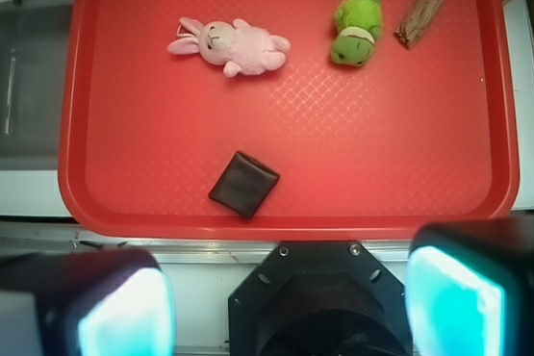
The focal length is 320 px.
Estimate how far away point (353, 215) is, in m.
0.28
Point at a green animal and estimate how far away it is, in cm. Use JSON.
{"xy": [357, 35], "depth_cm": 26.1}
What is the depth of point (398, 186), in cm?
28.5
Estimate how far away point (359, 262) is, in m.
0.26
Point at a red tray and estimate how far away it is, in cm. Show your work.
Position in the image: (404, 157)
Opposite edges: (65, 80), (511, 80)
Size in the image = 511 - 65 = 446 px
Actual size ≈ 40.9 cm
Distance = focal length × actual size / size in the image = 320 × 40.9 / 446 = 29.3 cm
